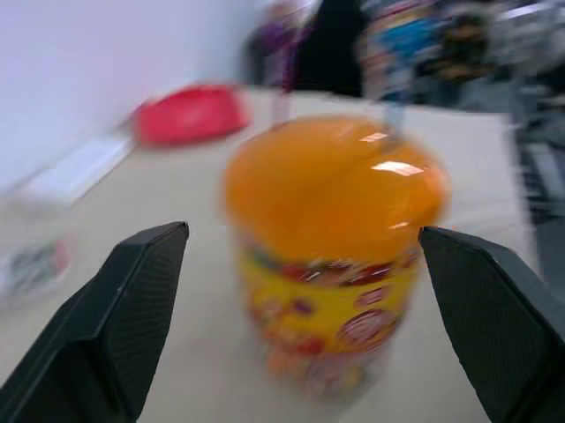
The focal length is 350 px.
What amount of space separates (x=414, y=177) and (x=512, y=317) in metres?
0.134

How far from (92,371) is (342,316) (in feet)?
0.553

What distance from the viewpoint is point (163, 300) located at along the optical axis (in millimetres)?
82

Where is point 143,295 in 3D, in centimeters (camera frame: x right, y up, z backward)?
(-2.8, -1.7, -7.0)

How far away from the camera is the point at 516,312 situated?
6.3 centimetres

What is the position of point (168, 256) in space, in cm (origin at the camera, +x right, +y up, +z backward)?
(-2.8, -1.1, -8.6)

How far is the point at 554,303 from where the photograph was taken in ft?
0.199

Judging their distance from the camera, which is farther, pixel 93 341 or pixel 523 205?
pixel 523 205

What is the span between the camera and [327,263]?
180 mm

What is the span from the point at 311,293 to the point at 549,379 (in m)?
0.144

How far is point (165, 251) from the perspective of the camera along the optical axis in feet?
0.275

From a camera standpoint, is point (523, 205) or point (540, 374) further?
point (523, 205)

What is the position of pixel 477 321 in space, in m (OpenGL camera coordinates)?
(0.042, -0.023, -0.074)

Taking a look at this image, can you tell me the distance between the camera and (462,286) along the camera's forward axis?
0.080m

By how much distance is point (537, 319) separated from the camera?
0.191 feet

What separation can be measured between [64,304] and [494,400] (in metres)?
0.085

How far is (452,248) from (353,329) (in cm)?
14.7

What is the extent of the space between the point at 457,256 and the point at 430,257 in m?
0.016

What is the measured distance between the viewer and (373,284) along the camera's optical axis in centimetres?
19.3

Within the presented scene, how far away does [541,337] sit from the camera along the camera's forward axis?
5.7 cm

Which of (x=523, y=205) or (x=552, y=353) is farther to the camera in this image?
(x=523, y=205)
